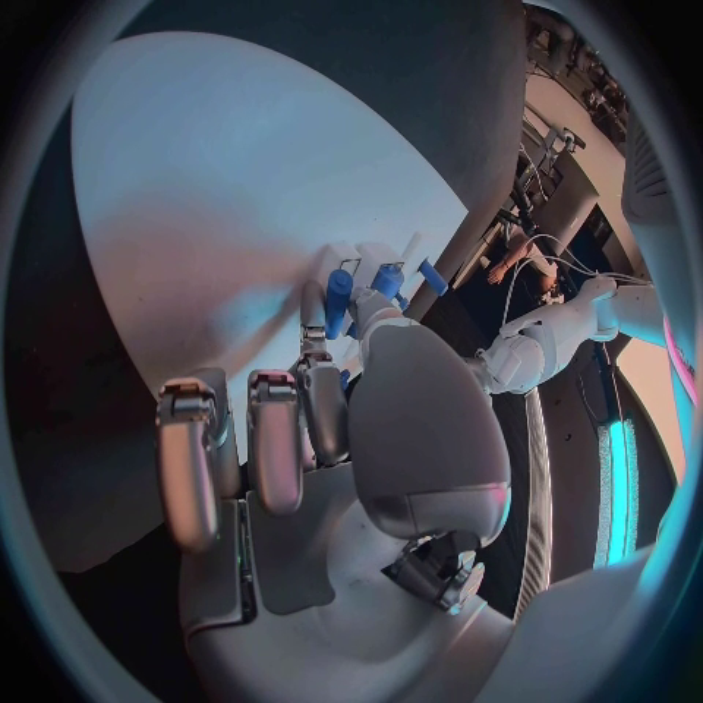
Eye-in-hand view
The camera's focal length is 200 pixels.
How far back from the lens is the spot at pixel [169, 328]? The depth is 6.7 centimeters.
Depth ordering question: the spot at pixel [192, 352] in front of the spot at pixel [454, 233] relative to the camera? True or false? true
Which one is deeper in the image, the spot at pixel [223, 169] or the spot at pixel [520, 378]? the spot at pixel [520, 378]
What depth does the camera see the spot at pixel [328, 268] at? That's 11.6 centimeters.
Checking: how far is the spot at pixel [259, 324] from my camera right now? Roughly 11.4 centimeters from the viewpoint.
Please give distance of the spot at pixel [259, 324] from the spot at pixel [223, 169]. Looks like 7.7 centimeters.
